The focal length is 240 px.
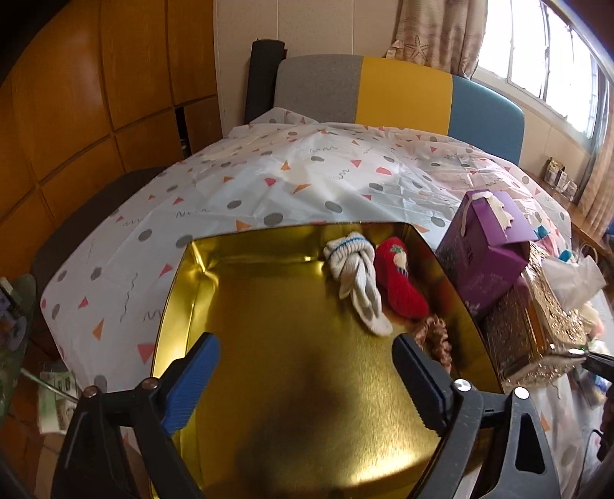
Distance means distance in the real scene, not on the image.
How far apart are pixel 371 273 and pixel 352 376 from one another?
103 mm

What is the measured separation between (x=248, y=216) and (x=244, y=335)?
0.210 m

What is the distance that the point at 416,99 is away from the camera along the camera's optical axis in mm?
670

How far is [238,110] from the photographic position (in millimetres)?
1164

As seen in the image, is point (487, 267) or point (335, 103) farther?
point (335, 103)

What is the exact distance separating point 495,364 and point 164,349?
0.322 meters

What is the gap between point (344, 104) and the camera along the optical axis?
2.562 feet

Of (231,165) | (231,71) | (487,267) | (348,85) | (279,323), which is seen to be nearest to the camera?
(487,267)

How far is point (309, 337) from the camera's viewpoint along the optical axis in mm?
228

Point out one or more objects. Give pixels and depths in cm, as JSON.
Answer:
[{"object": "bundled white gloves", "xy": [355, 276], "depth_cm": 22.4}, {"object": "red sock", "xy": [401, 280], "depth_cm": 23.5}, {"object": "gold tin", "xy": [269, 307], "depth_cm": 25.3}]

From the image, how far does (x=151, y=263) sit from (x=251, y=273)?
16.9 cm

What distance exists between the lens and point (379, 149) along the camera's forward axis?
0.563 meters

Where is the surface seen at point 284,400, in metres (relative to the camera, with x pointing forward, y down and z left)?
(0.184, 0.116, 0.018)

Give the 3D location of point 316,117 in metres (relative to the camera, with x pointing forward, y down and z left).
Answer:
(0.849, -0.636, -0.046)

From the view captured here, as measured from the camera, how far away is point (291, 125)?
0.765m

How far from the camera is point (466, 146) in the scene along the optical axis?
623mm

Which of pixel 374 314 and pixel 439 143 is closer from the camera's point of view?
pixel 374 314

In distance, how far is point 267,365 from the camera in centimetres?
20.7
